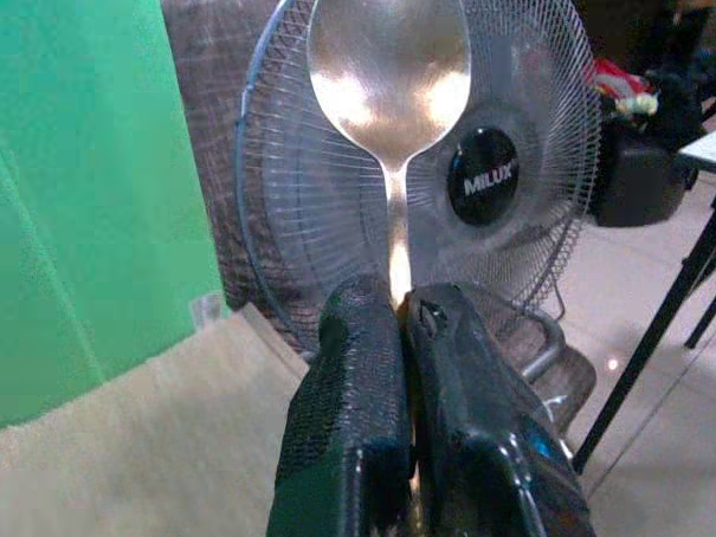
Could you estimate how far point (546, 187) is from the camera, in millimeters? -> 533 millimeters
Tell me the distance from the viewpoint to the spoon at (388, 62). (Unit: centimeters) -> 12.2 centimeters
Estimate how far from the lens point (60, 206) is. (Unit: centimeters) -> 24.8 centimeters
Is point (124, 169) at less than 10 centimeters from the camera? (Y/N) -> N
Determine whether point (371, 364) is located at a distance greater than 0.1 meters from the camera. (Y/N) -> N
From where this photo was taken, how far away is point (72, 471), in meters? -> 0.277 meters
